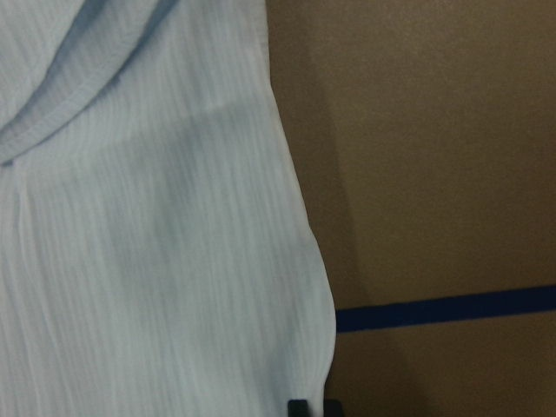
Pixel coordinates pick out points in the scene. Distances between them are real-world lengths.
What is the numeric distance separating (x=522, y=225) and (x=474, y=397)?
0.071m

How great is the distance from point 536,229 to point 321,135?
91 mm

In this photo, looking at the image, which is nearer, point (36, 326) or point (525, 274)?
point (525, 274)

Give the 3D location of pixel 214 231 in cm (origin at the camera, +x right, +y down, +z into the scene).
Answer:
(-2.8, 1.1, 17.4)

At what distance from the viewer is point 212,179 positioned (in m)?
0.173

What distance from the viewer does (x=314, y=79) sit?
17.1 cm

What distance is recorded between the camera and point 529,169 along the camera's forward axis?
6.07 inches

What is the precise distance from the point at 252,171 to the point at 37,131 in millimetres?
107

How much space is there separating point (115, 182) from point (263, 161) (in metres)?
0.069

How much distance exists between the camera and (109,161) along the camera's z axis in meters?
0.181

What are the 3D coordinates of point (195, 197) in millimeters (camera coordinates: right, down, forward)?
(-37, -4, 176)

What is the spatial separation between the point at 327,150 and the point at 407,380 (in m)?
0.101

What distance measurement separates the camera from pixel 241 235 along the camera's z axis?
0.171 m

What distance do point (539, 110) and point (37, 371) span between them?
0.817ft

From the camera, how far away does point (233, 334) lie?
17.0 cm

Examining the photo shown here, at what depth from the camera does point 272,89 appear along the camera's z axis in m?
0.175

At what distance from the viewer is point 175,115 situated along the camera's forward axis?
0.571 ft

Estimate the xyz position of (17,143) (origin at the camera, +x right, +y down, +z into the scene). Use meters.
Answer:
(-0.125, -0.030, 0.191)

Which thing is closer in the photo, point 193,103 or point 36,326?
point 193,103

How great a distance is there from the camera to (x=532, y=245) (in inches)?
6.07

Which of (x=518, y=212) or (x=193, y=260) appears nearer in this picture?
(x=518, y=212)
